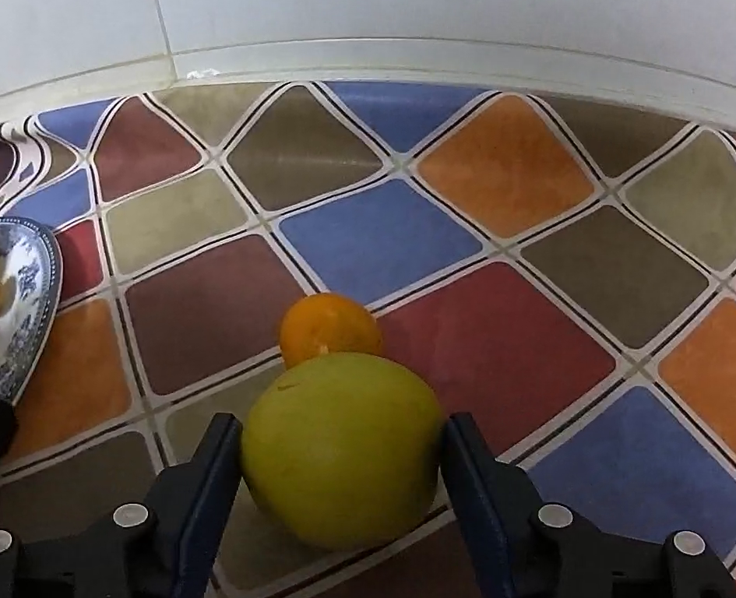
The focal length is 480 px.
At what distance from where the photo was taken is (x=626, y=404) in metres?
0.143

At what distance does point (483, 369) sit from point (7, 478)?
17.7 cm

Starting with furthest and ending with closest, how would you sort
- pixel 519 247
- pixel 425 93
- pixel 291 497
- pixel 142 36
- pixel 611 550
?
pixel 142 36, pixel 425 93, pixel 519 247, pixel 291 497, pixel 611 550

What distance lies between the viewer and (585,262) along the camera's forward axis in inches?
7.55

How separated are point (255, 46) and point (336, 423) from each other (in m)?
0.234

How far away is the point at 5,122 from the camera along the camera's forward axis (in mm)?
275

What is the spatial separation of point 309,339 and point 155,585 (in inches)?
3.42

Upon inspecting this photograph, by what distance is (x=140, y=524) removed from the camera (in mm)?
70

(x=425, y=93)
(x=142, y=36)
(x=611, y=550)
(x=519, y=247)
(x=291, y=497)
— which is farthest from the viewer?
(x=142, y=36)

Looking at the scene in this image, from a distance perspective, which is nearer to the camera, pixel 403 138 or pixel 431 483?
pixel 431 483

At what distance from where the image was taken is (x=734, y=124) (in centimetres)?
19.7

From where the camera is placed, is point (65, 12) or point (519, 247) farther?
point (65, 12)

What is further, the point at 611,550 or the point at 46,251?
the point at 46,251

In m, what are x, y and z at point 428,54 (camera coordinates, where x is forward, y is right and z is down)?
(0.231, 0.034, -0.130)

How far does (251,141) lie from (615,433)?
22.6cm

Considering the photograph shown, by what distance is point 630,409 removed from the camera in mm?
142

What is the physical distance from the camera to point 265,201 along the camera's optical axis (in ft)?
0.767

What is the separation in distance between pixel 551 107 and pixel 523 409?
0.147 meters

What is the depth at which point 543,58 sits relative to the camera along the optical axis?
0.721 feet

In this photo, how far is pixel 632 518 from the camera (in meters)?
0.116

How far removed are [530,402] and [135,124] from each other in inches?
10.42

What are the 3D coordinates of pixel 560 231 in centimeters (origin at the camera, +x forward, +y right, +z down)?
(20.6, 8.8, -3.0)

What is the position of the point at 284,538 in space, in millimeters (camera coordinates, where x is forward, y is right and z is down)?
(121, -23, 67)
